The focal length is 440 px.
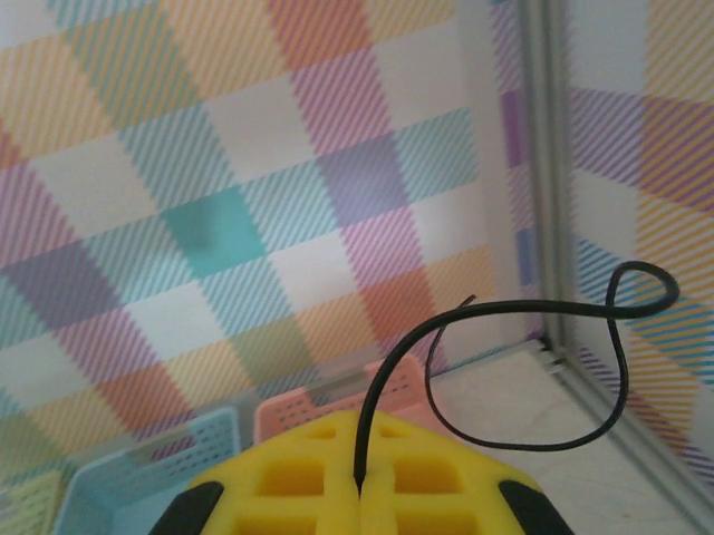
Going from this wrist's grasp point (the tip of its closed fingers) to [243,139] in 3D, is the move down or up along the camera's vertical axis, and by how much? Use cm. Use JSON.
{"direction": "up", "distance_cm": 16.7}

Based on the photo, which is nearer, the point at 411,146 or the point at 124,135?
the point at 124,135

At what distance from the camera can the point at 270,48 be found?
0.413 m

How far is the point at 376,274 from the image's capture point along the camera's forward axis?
549 millimetres

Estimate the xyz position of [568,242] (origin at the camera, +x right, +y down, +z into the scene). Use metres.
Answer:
(0.271, -0.033, 0.545)

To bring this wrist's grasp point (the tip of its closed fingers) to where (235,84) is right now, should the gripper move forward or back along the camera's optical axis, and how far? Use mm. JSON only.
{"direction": "forward", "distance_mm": 328}

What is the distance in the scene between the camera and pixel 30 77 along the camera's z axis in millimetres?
384

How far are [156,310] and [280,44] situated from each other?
321 millimetres

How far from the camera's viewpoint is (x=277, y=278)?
1.713ft

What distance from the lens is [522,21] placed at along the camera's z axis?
0.438m

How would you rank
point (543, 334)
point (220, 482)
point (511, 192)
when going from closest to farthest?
point (220, 482), point (511, 192), point (543, 334)

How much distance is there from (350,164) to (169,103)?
0.190 m

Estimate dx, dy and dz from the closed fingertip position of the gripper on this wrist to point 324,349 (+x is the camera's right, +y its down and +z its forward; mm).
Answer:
(-38, 72, 490)

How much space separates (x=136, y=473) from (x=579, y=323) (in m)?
0.615

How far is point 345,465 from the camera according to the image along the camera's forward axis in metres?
0.068

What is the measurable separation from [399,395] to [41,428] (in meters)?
0.455

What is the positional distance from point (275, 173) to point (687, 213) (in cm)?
38.4

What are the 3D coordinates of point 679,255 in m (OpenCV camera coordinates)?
(0.295, -0.012, 0.391)

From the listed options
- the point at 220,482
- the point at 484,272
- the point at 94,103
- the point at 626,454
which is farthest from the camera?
the point at 484,272

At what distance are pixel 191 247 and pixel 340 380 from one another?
238mm

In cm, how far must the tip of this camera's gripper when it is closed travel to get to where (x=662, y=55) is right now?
40.0

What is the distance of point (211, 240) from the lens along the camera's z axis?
19.09 inches

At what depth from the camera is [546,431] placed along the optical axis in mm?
500

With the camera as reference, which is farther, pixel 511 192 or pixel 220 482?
pixel 511 192

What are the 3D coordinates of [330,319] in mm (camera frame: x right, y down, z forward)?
(-27, 65, 564)

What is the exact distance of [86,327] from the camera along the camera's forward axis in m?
0.499

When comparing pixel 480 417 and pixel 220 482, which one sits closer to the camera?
pixel 220 482
